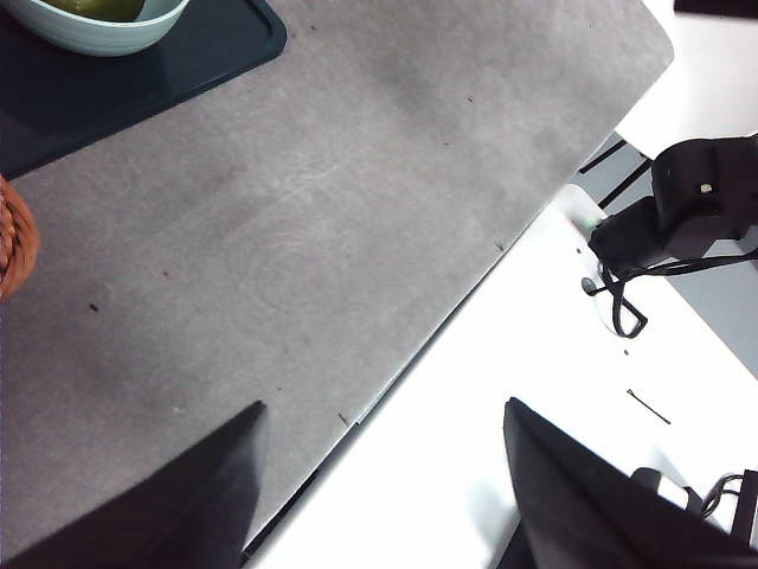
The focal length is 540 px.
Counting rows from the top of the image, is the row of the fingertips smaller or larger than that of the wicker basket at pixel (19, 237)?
The row number is larger for the fingertips.

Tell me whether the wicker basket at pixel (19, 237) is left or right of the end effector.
Left, judging by the image.

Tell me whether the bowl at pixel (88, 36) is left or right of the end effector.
Left, judging by the image.

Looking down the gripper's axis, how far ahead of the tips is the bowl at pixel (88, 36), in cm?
About 24.8 centimeters.

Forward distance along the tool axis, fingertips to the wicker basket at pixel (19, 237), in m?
Around 0.123 meters forward.

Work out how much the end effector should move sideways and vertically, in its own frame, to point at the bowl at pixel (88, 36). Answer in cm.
You'd move 18.0 centimeters left and 9.8 centimeters up.

